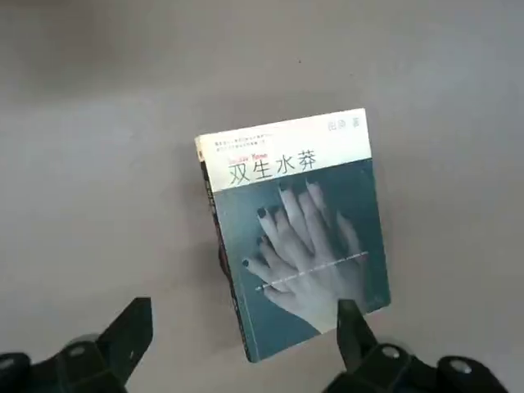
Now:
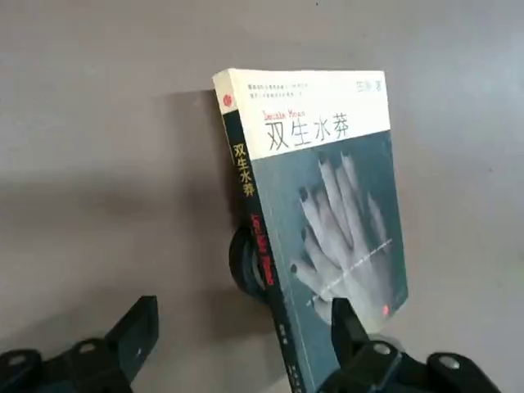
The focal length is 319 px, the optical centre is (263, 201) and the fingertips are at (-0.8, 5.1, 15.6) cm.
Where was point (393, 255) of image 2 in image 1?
[368, 267]
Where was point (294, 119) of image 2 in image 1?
[257, 160]
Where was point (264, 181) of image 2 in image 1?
[224, 204]
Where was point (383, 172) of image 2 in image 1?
[360, 194]
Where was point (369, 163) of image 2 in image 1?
[341, 187]
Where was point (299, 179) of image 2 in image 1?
[258, 202]
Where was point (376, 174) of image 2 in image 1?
[349, 196]
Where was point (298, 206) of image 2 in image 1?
[255, 221]
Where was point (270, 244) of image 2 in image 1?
[224, 245]
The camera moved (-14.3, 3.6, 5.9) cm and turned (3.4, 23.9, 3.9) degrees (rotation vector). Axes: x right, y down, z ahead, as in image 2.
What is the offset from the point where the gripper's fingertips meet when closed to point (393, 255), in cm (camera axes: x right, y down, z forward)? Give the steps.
In image 1: (368, 267)
Lens distortion: small
Corrected for the turn = (368, 267) rotated by (-3.4, -23.9, -3.9) degrees = (236, 281)
Disparity in x = 236 - 393 = -157 px
Pixels from centre = 236 - 263 = -27 px
Depth = (focal length × move right - pixels from centre × move ahead) / disparity = (319 × (-14.3) - (-27) × 5.9) / (-157) = (-4561.7 - (-159.3)) / (-157) = -4402.4 / (-157) = 28.0 cm
Right of the camera = (x - centre x) × depth / focal length = (393 - 263) × 28.0 / 319 = 11.4 cm
Down from the camera = (y - centre y) × depth / focal length = (255 - 201) × 28.0 / 319 = 4.7 cm
From the fingertips = (right, down, depth) - fingertips = (11.4, 4.7, 28.0) - (-0.8, 5.1, 15.6) = (12.2, -0.4, 12.4) cm
If I closed now, would that point be between the fingertips? no
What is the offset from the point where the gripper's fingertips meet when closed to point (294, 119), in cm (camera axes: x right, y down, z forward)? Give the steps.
In image 1: (257, 160)
Lens distortion: small
Corrected for the turn = (257, 160) rotated by (-3.4, -23.9, -3.9) degrees = (112, 182)
Disparity in x = 112 - 294 = -182 px
Pixels from centre = 112 - 263 = -151 px
Depth = (focal length × move right - pixels from centre × move ahead) / disparity = (319 × (-14.3) - (-151) × 5.9) / (-182) = (-4561.7 - (-890.9)) / (-182) = -3670.8 / (-182) = 20.2 cm
Right of the camera = (x - centre x) × depth / focal length = (294 - 263) × 20.2 / 319 = 2.0 cm
Down from the camera = (y - centre y) × depth / focal length = (119 - 201) × 20.2 / 319 = -5.2 cm
From the fingertips = (right, down, depth) - fingertips = (2.0, -5.2, 20.2) - (-0.8, 5.1, 15.6) = (2.8, -10.3, 4.6) cm
If I closed now, would that point be between the fingertips? no
